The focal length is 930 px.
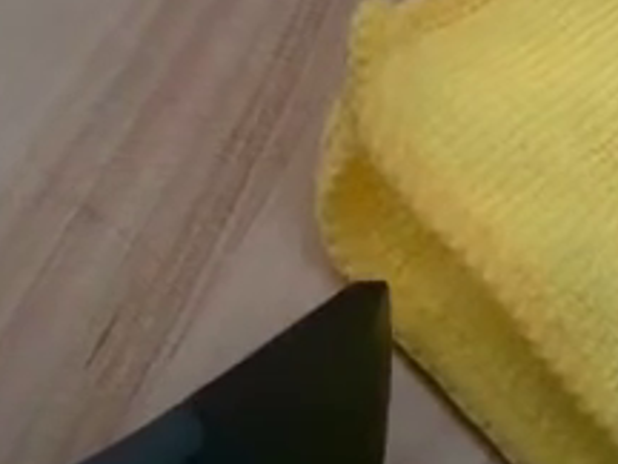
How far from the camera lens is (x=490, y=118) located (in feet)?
0.40

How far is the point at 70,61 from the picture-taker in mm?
125

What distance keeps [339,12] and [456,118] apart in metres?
0.03

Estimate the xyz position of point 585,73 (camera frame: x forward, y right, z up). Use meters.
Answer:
(0.126, 0.039, 0.022)

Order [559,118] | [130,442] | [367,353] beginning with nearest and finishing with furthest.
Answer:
[130,442] → [367,353] → [559,118]

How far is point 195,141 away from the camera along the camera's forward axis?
0.12 meters

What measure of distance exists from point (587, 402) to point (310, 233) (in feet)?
0.13

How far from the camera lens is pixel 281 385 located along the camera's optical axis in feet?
0.26

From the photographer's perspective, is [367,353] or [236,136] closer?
[367,353]

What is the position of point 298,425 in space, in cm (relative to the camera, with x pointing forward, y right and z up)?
(7.7, 0.0, -1.6)

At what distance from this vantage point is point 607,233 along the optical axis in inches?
4.58

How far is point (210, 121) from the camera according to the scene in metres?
0.12

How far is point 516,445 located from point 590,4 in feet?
0.21

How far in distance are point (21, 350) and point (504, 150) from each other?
0.203 feet

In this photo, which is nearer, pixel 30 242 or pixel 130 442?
pixel 130 442

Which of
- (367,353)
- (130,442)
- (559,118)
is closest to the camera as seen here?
(130,442)

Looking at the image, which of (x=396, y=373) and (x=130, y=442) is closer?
(x=130, y=442)

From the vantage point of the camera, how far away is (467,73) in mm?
123

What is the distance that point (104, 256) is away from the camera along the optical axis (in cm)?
11.5

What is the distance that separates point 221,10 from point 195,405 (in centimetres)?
6.7

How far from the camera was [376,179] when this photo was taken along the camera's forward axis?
0.12 meters

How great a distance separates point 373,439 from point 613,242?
4.1cm

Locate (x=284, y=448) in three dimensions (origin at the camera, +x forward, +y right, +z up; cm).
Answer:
(7.4, -0.1, -1.7)
